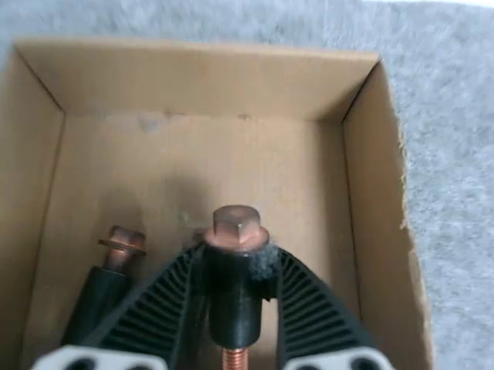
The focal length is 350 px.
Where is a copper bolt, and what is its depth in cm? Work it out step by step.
Position in the image: (124, 242)
Edges: (121, 226), (123, 272)
Apparent size = √((123 − 121)² + (272 − 226)²) = 46 px
Physical size ≈ 1.9 cm
Depth = focal length × physical size ÷ apparent size = 350 × 1.9 ÷ 46 = 14.5 cm
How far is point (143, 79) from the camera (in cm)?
15.9
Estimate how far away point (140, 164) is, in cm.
17.7
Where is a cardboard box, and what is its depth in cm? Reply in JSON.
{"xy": [141, 135], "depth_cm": 18.3}
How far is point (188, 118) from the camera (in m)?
0.188
